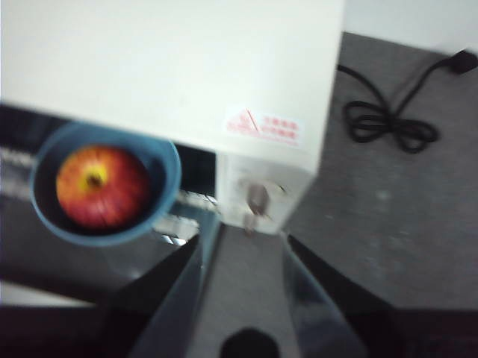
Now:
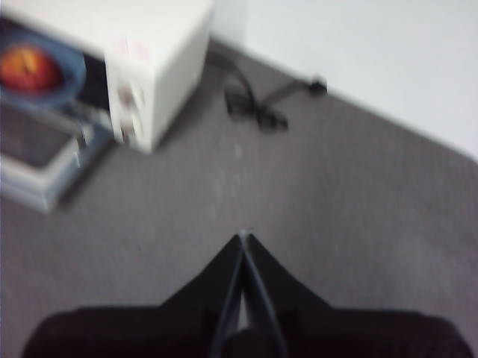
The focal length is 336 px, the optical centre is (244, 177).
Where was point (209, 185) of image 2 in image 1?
[359, 264]
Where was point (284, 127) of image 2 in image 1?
[435, 139]
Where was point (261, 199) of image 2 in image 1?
[438, 267]
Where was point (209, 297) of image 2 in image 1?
on the gripper
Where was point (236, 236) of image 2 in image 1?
on the gripper
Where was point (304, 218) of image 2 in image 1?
out of view
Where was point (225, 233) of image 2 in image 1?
hidden
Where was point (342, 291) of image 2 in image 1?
out of view
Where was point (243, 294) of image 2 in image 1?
on the gripper
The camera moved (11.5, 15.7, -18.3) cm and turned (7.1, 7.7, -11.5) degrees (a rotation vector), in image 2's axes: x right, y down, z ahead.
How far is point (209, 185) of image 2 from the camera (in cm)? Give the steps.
In image 1: (359, 264)
Lens distortion: small
With the camera's turn undone = (359, 264) rotated by (-7.1, -7.7, 11.5) degrees = (291, 324)
Disparity in y = 324 − 185 = 139 px
Pixels from centre = 324 − 177 = 147 px
Depth = (focal length × move down − pixels from centre × move ahead) / disparity = (336 × 15.7 − 147 × (-18.3)) / 139 = (5275.2 − (-2690.1)) / 139 = 7965.3 / 139 = 57.3 cm
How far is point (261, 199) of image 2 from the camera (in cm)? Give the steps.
In image 1: (438, 267)
Lens distortion: small
With the camera's turn undone = (438, 267) rotated by (-7.1, -7.7, 11.5) degrees = (365, 339)
Disparity in y = 339 − 199 = 140 px
Pixels from centre = 339 − 177 = 162 px
Depth = (focal length × move down − pixels from centre × move ahead) / disparity = (336 × 15.7 − 162 × (-18.3)) / 140 = (5275.2 − (-2964.6)) / 140 = 8239.8 / 140 = 58.9 cm
